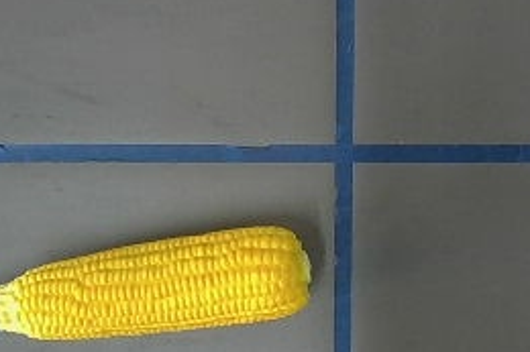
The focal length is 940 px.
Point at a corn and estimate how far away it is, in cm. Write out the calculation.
Location: (235, 275)
Opposite edges: (131, 248), (142, 332)
Size in the image = √((142 − 131)² + (332 − 248)²) = 85 px
True size ≈ 4.4 cm
Depth = focal length × true size ÷ size in the image = 940 × 4.4 ÷ 85 = 48.7 cm
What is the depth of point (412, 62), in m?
0.516
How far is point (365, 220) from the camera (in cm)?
52.2
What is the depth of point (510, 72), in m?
0.517
